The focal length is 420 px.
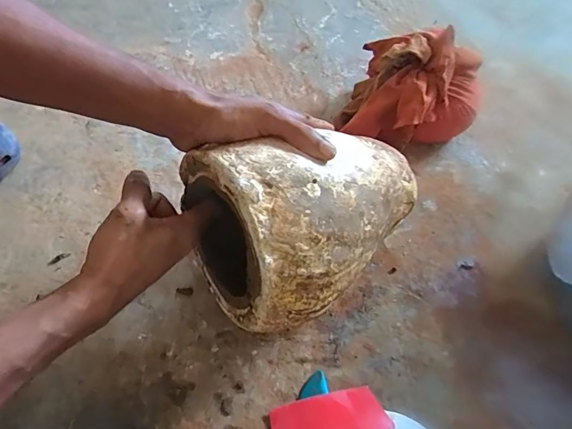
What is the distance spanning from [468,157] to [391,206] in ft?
0.862

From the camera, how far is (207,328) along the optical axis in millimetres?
442

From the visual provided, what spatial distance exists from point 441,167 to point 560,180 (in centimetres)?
16.7

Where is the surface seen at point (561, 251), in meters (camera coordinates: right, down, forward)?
(0.311, 0.041, 0.473)

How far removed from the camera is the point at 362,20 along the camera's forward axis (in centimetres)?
80.2

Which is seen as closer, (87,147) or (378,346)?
(378,346)

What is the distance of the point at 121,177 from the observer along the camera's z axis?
54.5cm

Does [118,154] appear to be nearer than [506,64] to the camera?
Yes

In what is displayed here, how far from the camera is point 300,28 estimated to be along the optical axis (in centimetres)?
76.9

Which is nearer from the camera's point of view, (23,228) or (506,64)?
(23,228)

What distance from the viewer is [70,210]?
1.655 ft

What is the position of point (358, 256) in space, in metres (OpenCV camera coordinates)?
(0.065, 0.038, 0.374)

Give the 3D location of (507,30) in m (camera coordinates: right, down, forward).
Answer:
(0.432, -0.359, 0.818)

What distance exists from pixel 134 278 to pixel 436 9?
30.41 inches

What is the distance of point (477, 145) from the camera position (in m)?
0.628

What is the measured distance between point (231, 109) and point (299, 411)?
0.285 meters

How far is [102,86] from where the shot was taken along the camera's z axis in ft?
1.042

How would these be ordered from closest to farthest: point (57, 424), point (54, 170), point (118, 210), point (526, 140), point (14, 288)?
point (118, 210) < point (57, 424) < point (14, 288) < point (54, 170) < point (526, 140)

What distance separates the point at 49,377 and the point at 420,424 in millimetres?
357

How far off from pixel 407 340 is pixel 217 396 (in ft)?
0.678

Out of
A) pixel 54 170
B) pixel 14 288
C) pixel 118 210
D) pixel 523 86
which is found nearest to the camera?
pixel 118 210

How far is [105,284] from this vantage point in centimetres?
32.8

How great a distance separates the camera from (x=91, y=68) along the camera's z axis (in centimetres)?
31.0
